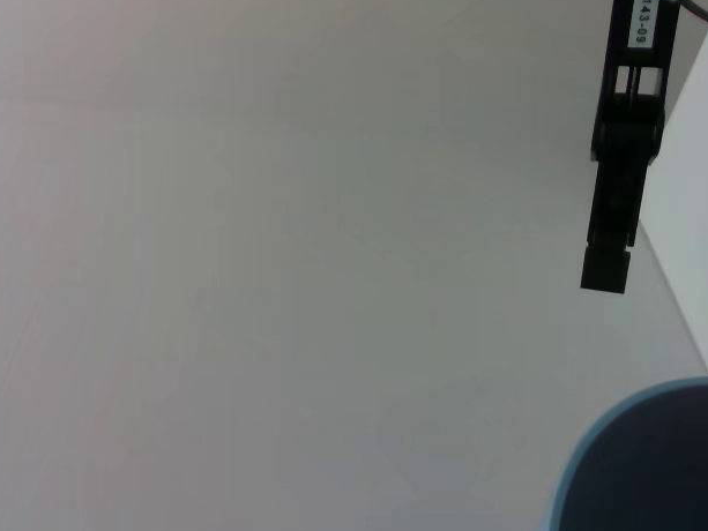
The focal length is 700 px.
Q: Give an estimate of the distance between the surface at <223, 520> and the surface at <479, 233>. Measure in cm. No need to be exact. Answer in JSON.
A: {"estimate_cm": 35}
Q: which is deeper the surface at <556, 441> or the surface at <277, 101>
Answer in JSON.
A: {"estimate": "surface at <277, 101>"}
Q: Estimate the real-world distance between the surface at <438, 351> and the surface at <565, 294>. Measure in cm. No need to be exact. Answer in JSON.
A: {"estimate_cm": 14}
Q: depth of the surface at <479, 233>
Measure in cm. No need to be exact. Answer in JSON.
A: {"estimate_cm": 65}
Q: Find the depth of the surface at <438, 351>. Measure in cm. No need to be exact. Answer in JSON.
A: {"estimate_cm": 54}
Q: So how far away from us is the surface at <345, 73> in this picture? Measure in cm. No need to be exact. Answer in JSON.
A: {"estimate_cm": 84}
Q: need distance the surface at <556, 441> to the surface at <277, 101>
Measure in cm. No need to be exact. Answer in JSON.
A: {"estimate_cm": 49}
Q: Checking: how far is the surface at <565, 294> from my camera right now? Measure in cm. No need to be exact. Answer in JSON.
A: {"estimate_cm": 60}
